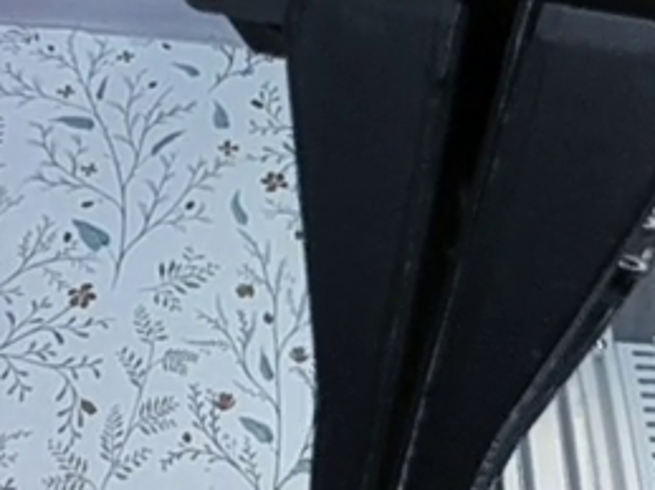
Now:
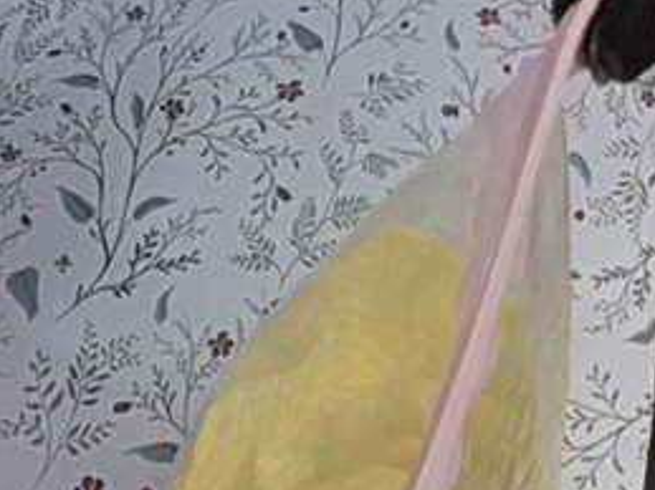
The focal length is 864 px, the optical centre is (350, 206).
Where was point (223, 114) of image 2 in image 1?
[19, 331]
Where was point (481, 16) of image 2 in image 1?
[267, 182]
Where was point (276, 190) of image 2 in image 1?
[81, 404]
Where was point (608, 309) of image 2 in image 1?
hidden
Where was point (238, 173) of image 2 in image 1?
[41, 391]
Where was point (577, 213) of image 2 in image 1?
hidden
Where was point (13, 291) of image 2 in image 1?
out of view
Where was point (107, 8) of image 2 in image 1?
out of view
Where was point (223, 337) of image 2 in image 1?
out of view
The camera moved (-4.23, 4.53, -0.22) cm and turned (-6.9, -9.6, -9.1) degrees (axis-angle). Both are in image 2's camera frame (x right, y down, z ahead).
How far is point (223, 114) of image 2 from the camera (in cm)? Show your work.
Match in image 1: (19, 331)
Lens distortion: too large to triangulate
Depth by eye ~ 53.5 cm
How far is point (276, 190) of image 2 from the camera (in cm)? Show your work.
Match in image 1: (81, 404)
Lens distortion: too large to triangulate
Depth by eye ~ 50.8 cm
